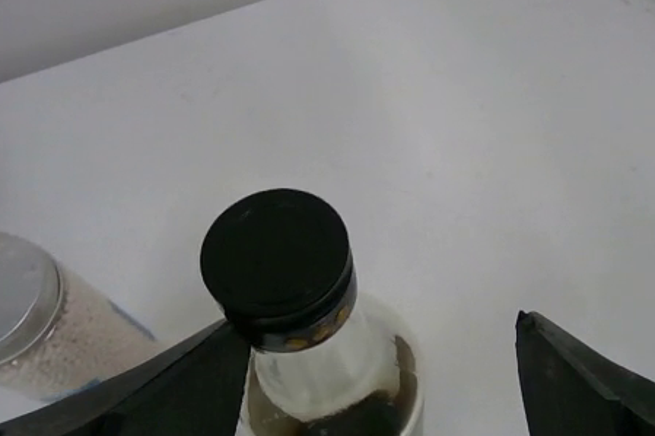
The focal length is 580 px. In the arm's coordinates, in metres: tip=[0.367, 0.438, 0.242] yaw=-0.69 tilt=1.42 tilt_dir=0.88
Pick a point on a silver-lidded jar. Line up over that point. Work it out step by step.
Silver-lidded jar: at (18, 322)
Where the gripper would land: (391, 385)
Offset right in the picture ~ -0.151 m
Offset up in the picture ~ 0.036 m
Picture right, in the arm's axes = (cos(yaw), sin(yaw)) = (cos(-0.69), sin(-0.69)) = (0.771, -0.637)
Picture up, in the arm's axes = (-sin(yaw), cos(yaw)) = (0.637, 0.771)
Move = offset right * picture right + offset up * picture up = -0.151 * (0.771, -0.637) + 0.036 * (0.637, 0.771) = (-0.093, 0.124) m
Target = tip + move = (0.367, 0.438) + (-0.093, 0.124) = (0.274, 0.562) m
Length of the move = sqrt((-0.093)**2 + 0.124**2) = 0.155 m
Already lined up (within 0.02 m)? 0.155 >= 0.02, so no
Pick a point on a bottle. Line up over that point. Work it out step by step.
Bottle: at (277, 264)
Where the gripper would land: (391, 385)
Offset right in the picture ~ -0.020 m
Offset up in the picture ~ 0.001 m
Picture right, in the arm's axes = (cos(yaw), sin(yaw)) = (cos(-0.69), sin(-0.69)) = (0.771, -0.637)
Picture up, in the arm's axes = (-sin(yaw), cos(yaw)) = (0.637, 0.771)
Move = offset right * picture right + offset up * picture up = -0.020 * (0.771, -0.637) + 0.001 * (0.637, 0.771) = (-0.015, 0.014) m
Target = tip + move = (0.367, 0.438) + (-0.015, 0.014) = (0.352, 0.452) m
Length of the move = sqrt((-0.015)**2 + 0.014**2) = 0.021 m
Already lined up (within 0.02 m)? 0.021 >= 0.02, so no
